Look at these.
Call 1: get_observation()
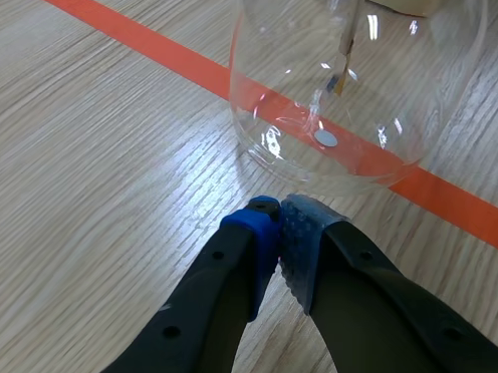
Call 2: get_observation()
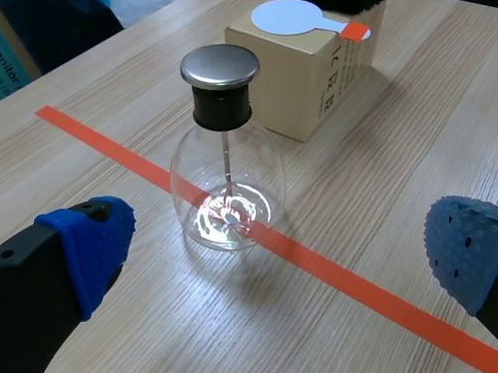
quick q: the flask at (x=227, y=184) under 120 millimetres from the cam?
no
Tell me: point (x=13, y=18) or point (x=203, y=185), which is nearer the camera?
point (x=203, y=185)
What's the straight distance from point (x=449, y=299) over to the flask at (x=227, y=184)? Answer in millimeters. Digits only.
190
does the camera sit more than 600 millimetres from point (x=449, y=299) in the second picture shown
no
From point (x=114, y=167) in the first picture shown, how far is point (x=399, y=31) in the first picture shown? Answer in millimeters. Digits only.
187
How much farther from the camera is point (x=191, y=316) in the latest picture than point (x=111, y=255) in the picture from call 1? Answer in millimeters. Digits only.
136
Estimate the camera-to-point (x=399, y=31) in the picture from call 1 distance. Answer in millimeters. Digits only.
244
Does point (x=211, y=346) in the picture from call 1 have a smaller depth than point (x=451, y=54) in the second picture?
yes
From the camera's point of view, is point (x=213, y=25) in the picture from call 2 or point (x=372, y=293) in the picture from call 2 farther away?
point (x=213, y=25) in the picture from call 2
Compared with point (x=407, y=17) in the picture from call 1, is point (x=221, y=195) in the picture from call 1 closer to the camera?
yes
